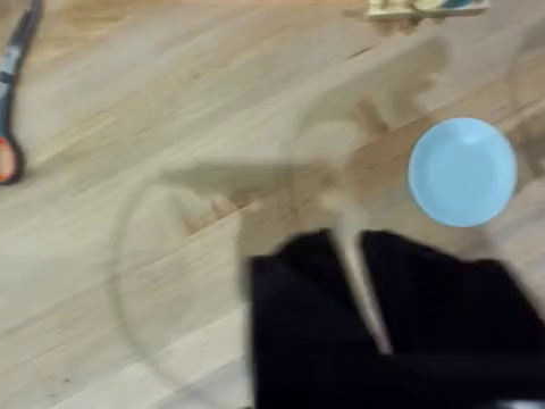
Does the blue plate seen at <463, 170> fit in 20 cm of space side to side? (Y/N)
Y
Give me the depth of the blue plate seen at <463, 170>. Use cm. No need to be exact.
about 44 cm
